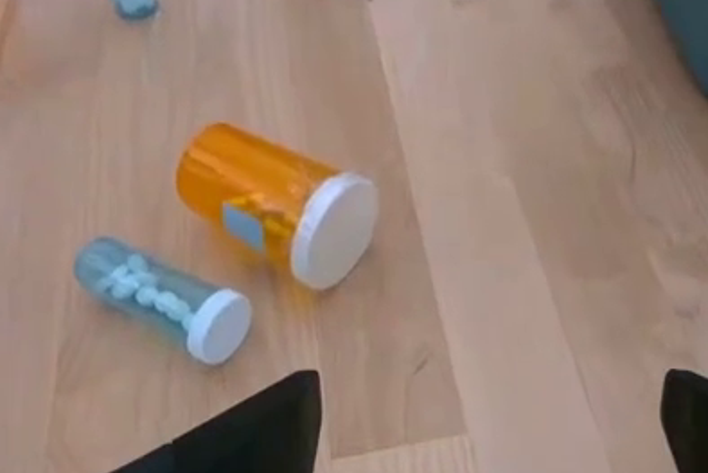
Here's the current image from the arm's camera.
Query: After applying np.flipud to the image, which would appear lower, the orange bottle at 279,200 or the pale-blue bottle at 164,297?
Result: The orange bottle.
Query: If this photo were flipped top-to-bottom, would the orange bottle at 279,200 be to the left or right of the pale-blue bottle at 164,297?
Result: Right.
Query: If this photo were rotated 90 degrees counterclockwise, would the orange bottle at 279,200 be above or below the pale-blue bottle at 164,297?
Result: Above.
